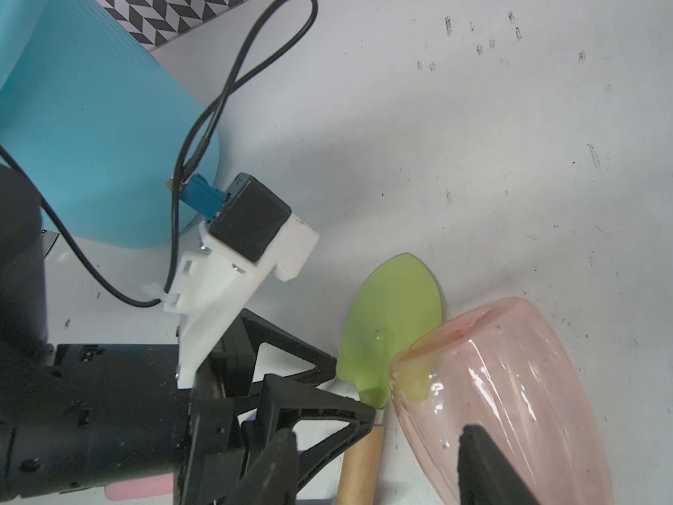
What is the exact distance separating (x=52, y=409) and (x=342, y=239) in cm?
18.9

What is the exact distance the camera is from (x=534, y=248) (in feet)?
0.676

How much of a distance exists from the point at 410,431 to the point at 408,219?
134 millimetres

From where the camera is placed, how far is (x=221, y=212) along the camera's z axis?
0.155 m

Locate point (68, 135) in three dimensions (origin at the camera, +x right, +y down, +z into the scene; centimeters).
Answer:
(-18.4, -7.6, 24.0)

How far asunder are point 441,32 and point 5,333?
0.336m

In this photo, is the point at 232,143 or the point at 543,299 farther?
the point at 232,143

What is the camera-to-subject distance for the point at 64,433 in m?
0.136

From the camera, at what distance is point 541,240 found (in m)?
0.205

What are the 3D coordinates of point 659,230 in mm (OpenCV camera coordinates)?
(182, -12, 177)

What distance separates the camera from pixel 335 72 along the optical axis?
32.6 centimetres

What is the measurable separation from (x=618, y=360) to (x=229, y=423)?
0.199 metres

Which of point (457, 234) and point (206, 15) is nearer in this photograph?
point (457, 234)

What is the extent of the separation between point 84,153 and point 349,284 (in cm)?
21.5

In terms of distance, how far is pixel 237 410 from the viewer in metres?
0.162

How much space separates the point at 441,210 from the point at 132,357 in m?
0.204

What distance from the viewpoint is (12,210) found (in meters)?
0.110

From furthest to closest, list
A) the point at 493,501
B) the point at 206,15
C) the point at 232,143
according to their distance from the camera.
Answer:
1. the point at 206,15
2. the point at 232,143
3. the point at 493,501

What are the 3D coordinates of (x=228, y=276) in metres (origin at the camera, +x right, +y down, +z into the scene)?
(-0.049, 0.011, 0.159)

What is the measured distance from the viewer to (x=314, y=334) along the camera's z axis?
25.7 centimetres

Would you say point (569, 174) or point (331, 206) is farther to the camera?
point (331, 206)

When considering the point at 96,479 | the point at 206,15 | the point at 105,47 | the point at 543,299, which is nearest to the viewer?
the point at 96,479

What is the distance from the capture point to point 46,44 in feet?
0.711
